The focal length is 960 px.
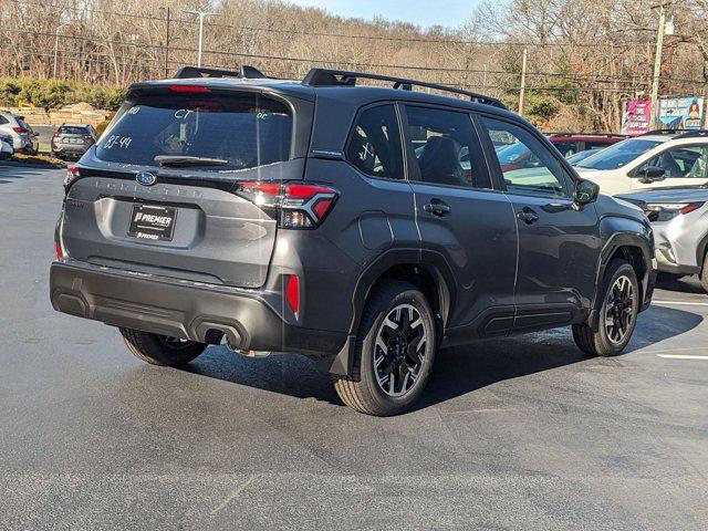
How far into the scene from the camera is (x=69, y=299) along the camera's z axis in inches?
213

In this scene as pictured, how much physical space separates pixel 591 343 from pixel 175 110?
388cm

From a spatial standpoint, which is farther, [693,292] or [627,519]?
[693,292]

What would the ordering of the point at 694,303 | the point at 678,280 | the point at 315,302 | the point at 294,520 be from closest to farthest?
the point at 294,520
the point at 315,302
the point at 694,303
the point at 678,280

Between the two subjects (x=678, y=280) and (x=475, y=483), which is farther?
(x=678, y=280)

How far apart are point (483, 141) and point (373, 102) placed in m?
1.08

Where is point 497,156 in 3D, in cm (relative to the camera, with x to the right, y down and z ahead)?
(94, -72, 628)

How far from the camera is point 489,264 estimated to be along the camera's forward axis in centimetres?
600

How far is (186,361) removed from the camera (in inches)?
259

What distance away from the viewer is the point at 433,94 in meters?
6.01

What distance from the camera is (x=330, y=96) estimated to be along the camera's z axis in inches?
205

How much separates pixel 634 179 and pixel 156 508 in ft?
37.7

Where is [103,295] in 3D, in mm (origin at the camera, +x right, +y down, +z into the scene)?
(-1375, 167, 5242)

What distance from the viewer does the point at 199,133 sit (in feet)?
17.0

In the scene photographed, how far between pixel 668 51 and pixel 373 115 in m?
63.5

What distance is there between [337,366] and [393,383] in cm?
49

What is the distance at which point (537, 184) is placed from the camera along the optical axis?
22.3ft

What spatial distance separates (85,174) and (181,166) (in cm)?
70

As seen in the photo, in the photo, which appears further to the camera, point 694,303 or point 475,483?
point 694,303

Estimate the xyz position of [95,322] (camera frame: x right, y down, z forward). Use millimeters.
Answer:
(-2110, 465, 7805)

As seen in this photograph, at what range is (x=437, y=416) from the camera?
5.65 meters

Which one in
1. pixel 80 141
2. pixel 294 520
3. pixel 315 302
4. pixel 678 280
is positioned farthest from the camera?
pixel 80 141

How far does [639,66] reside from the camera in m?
66.9
